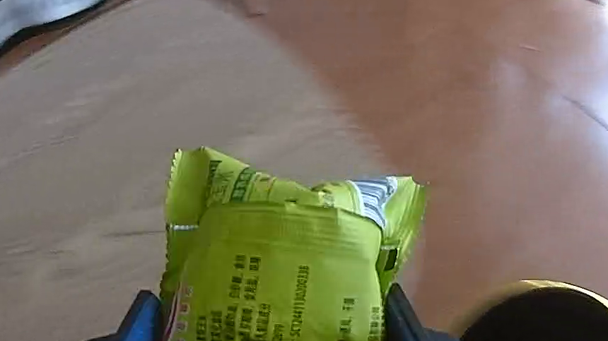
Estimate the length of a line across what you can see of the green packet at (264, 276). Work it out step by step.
Actual size: about 5.8 cm
Edge pixels: (167, 262), (386, 294)
Size in the image = sqrt((386 - 167)^2 + (294 - 262)^2) = 221 px
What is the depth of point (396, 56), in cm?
99.5
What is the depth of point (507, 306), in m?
0.36
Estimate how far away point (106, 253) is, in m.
0.26
